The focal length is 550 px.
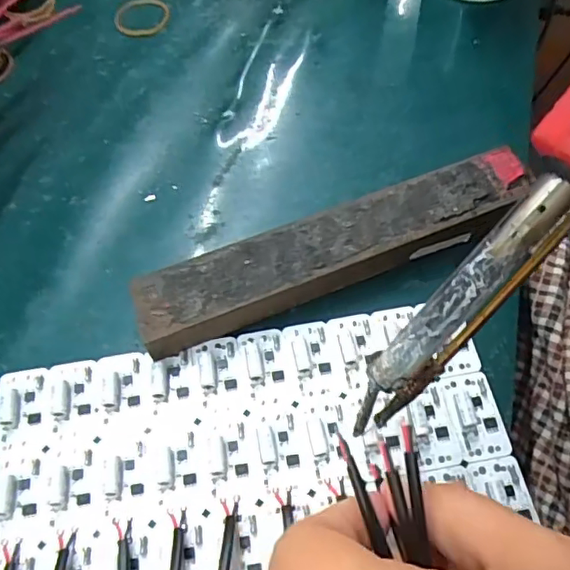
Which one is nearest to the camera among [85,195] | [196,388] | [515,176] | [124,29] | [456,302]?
[456,302]

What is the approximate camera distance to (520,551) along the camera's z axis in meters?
0.126

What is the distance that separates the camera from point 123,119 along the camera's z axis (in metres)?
0.309

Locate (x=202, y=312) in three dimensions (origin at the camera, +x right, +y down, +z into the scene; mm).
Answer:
(-34, 11, 225)

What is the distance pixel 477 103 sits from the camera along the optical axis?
31.3 cm

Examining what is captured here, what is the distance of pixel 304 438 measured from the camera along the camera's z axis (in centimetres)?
21.4

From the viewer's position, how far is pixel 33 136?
1.009 feet

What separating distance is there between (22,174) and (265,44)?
0.521 feet

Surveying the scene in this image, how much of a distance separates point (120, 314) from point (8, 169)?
0.115m

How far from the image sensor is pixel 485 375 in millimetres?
226

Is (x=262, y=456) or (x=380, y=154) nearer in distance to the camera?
(x=262, y=456)

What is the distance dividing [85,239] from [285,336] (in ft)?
0.365

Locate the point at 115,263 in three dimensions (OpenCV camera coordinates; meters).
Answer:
(-0.080, -0.010, 0.262)

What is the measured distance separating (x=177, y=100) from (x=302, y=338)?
16.5 centimetres

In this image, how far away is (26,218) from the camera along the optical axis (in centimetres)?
27.7

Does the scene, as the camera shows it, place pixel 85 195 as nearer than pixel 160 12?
Yes

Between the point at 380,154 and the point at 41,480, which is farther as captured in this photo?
the point at 380,154

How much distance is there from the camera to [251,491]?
20.5 cm

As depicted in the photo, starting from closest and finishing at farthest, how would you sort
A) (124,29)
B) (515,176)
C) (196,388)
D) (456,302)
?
(456,302)
(196,388)
(515,176)
(124,29)

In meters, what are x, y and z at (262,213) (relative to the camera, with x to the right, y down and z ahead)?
(-0.011, -0.035, 0.274)

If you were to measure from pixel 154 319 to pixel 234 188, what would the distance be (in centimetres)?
8.8

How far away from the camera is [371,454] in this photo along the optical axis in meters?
0.210

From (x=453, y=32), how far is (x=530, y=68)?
0.173 feet
